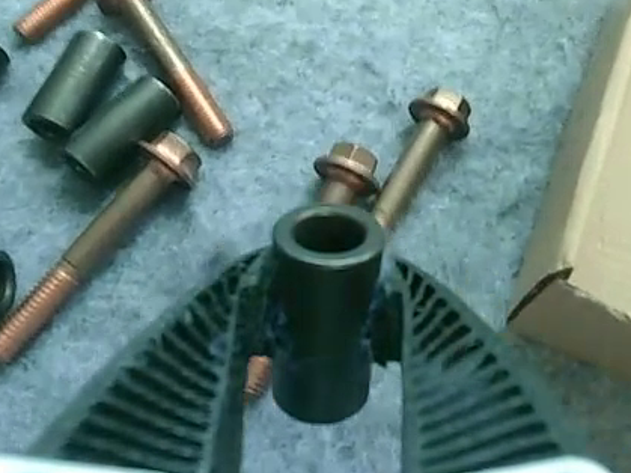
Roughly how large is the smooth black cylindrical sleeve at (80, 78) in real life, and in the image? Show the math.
True size ≈ 3.6 cm
Edge pixels: (42, 136), (107, 38)
Size in the image = √((107 − 42)² + (136 − 38)²) = 118 px
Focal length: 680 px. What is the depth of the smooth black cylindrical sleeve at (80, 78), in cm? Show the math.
Distance = focal length × true size ÷ size in the image = 680 × 3.6 ÷ 118 = 20.7 cm
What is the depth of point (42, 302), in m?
0.181
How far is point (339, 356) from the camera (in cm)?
11.4
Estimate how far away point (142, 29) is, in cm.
22.6
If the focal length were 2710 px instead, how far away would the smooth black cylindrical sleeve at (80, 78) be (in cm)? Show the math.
Distance = focal length × true size ÷ size in the image = 2710 × 3.6 ÷ 118 = 82.7 cm
